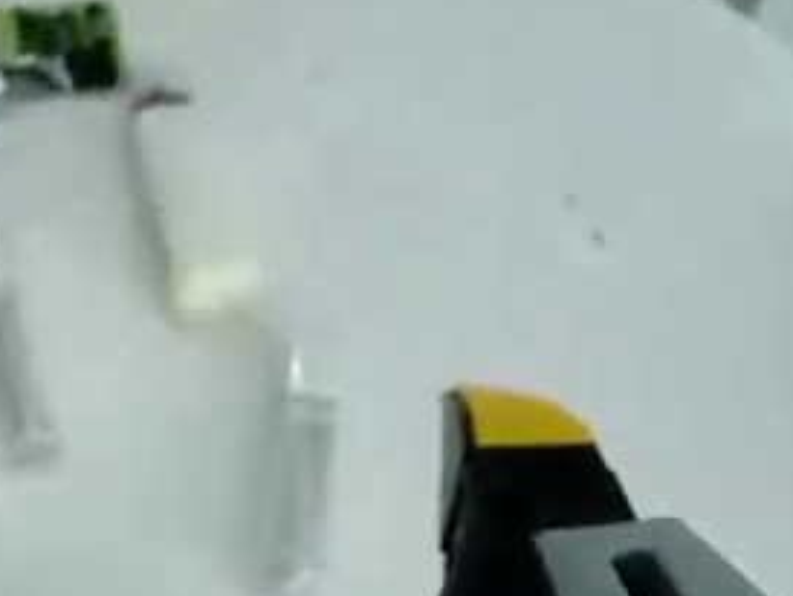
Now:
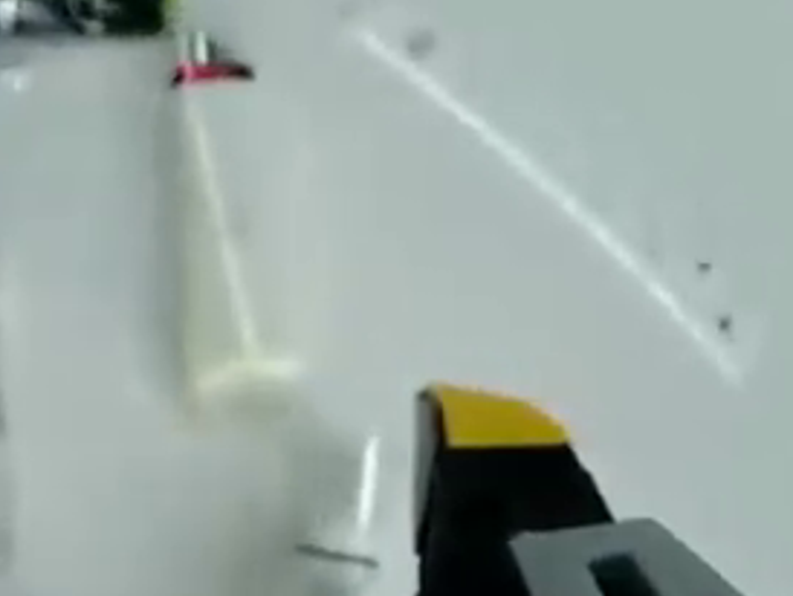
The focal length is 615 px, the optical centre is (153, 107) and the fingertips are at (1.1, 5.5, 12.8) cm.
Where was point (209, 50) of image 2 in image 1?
[155, 90]
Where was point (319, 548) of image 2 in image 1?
[299, 395]
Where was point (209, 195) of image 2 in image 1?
[169, 181]
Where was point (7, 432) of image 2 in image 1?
[42, 360]
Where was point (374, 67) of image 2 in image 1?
[309, 100]
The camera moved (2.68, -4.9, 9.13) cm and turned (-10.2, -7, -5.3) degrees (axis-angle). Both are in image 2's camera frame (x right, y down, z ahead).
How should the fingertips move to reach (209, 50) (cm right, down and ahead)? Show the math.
In image 1: (155, 90)
Lens distortion: small
With the camera's turn undone = (155, 90) rotated by (10.2, 7, 5.3) degrees = (238, -18)
Disparity in y = -18 - 50 = -68 px
Pixels from centre = -18 - 107 = -125 px
Depth = (focal length · move down - pixels from centre · move ahead) / disparity = (615 · (-4.9) - (-125) · 9.13) / (-68) = (-3013.5 - (-1141.25)) / (-68) = -1872.25 / (-68) = 27.5 cm
Right of the camera = (x - centre x) · depth / focal length = (209 - 153) · 27.5 / 615 = 2.5 cm
Down from the camera = (y - centre y) · depth / focal length = (50 - 107) · 27.5 / 615 = -2.5 cm
From the fingertips = (right, down, depth) - fingertips = (2.5, -2.5, 27.5) - (1.1, 5.5, 12.8) = (1.4, -8.0, 14.7) cm
Between the fingers? no
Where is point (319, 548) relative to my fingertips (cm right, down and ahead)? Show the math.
In image 1: (299, 395)
Lens distortion: too large to triangulate
Estimated depth ≈ 15.1 cm
Right of the camera ≈ 5.2 cm
Down from the camera ≈ 13.8 cm
From the fingertips = (right, down, depth) - fingertips = (5.2, 13.8, 15.1) - (1.1, 5.5, 12.8) = (4.1, 8.3, 2.3) cm
Between the fingers? no
